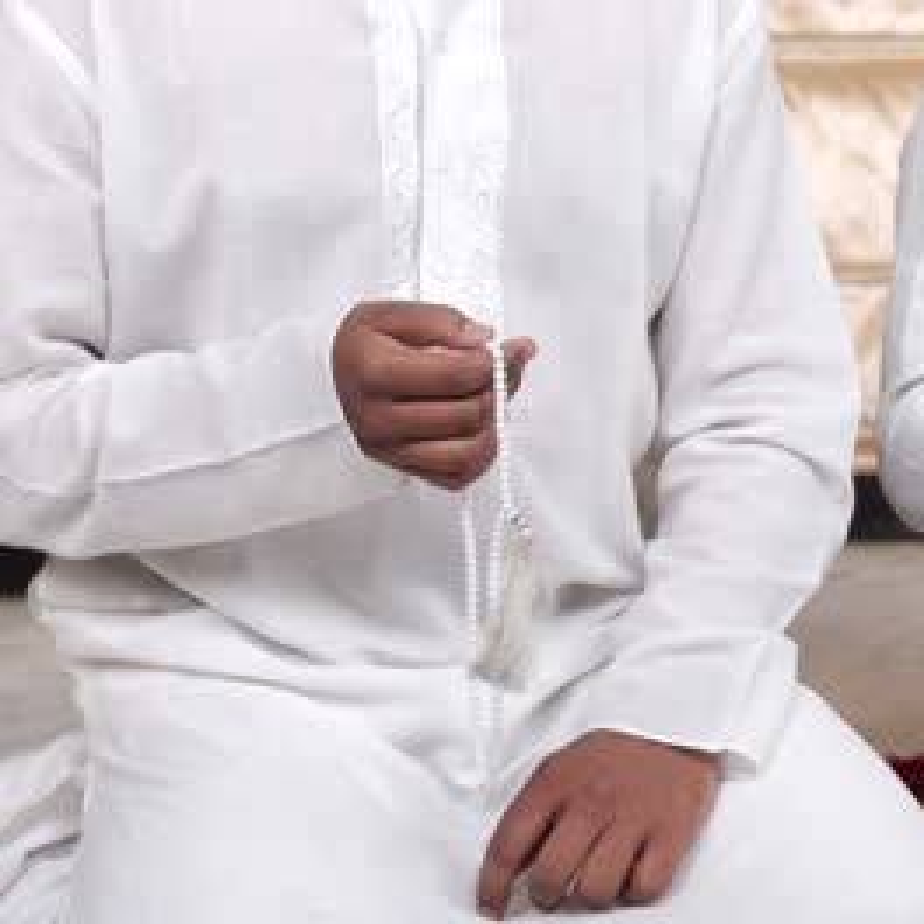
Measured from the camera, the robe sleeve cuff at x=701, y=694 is 2.08m away.
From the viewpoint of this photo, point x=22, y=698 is 3.12m away.
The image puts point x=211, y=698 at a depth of 2.06m.
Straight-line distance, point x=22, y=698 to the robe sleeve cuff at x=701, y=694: 1.22m.
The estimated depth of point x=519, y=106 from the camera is 2.13m.
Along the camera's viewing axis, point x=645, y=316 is 2.20m out.
